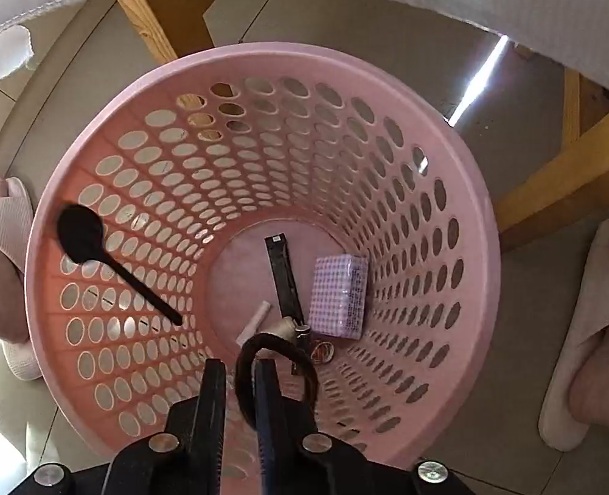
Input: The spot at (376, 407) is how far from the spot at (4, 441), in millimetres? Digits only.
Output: 523
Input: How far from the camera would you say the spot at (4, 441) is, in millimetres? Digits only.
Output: 353
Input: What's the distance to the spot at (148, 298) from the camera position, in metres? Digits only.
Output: 0.275
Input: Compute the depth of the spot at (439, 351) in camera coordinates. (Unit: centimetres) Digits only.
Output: 18.1
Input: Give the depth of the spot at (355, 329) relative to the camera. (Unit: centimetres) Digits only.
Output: 32.6
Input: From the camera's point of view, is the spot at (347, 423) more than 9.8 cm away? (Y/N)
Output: Y.
